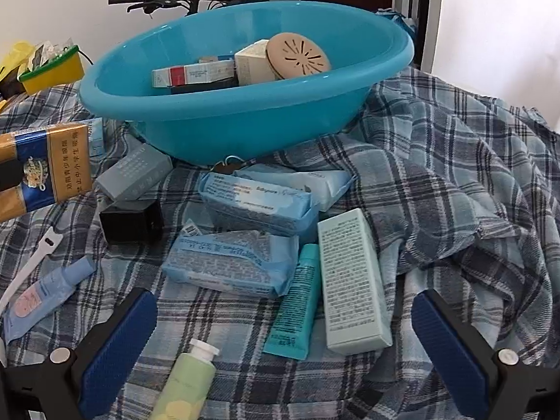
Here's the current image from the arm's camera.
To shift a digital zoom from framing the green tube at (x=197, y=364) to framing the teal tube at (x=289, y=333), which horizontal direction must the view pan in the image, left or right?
Right
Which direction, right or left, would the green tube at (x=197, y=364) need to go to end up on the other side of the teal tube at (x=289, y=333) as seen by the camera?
Right
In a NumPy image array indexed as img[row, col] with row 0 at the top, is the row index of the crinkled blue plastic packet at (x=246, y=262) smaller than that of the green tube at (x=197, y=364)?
Yes
